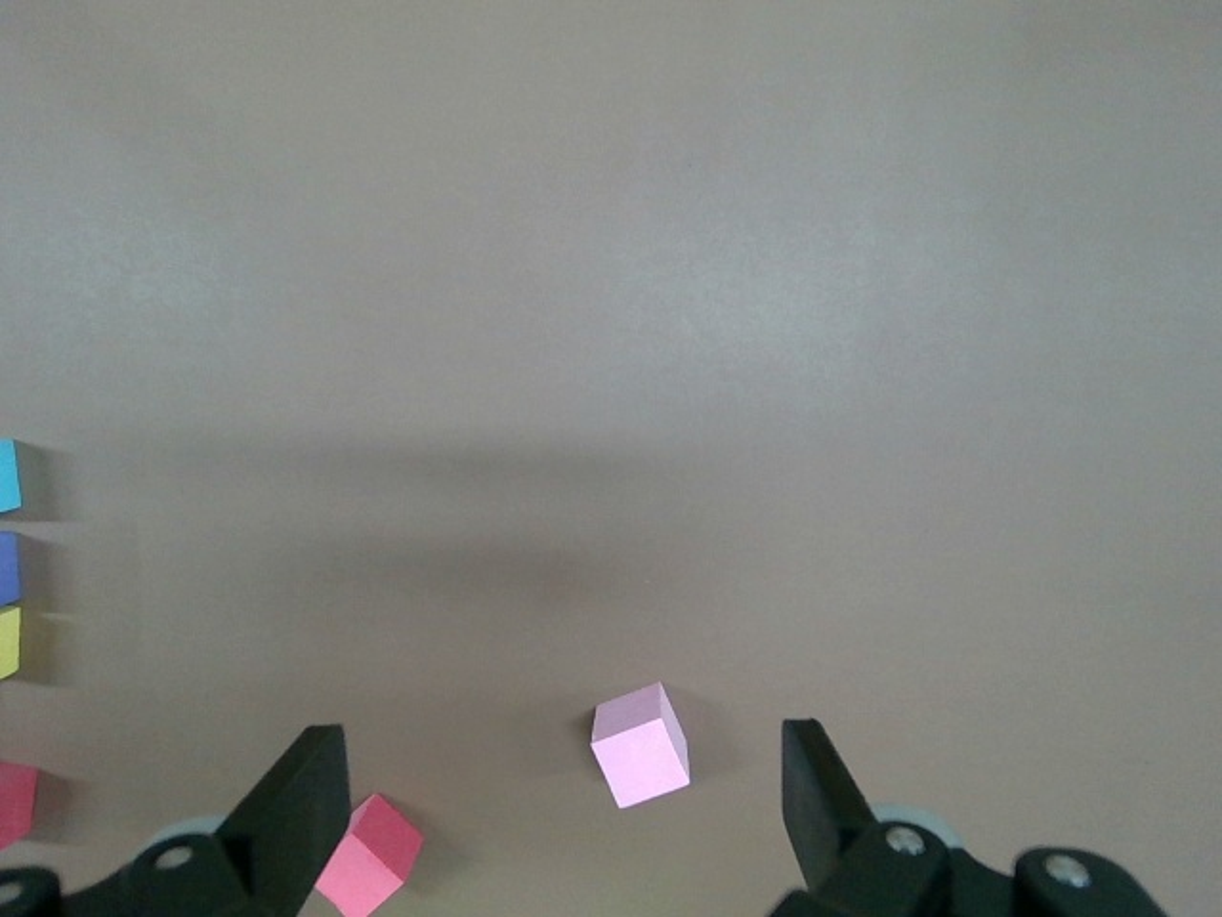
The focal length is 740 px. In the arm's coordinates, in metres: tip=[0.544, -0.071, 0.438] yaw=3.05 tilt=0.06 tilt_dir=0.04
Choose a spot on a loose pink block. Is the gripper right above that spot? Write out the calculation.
Loose pink block: at (640, 744)
Where the gripper would land: (631, 467)
Error right in the image ≈ 0.009 m
Error up in the image ≈ -0.206 m
Image right, in the arm's axes = (cos(yaw), sin(yaw)) = (cos(3.05), sin(3.05)) = (-0.996, 0.091)
Image up, in the arm's axes = (-sin(yaw), cos(yaw)) = (-0.091, -0.996)
Move = error right · image right + error up · image up = 0.009 · (-0.996, 0.091) + (-0.206) · (-0.091, -0.996) = (0.010, 0.206) m
Goal = tip + move = (0.544, -0.071) + (0.010, 0.206) = (0.554, 0.135) m
Distance to move = √(0.010² + 0.206²) = 0.206 m
Lined up (within 0.02 m)? 0.206 ≥ 0.02, so no
